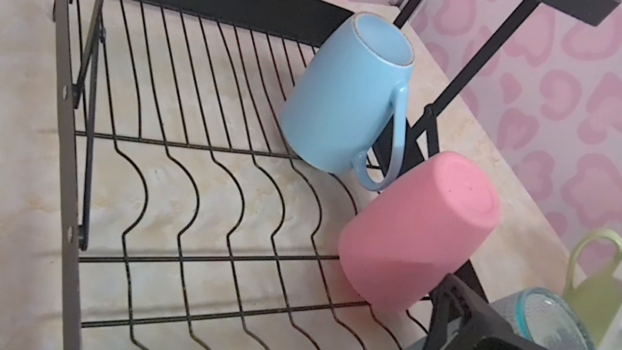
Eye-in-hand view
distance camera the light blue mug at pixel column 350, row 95 0.392 meters
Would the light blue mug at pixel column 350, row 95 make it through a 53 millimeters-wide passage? No
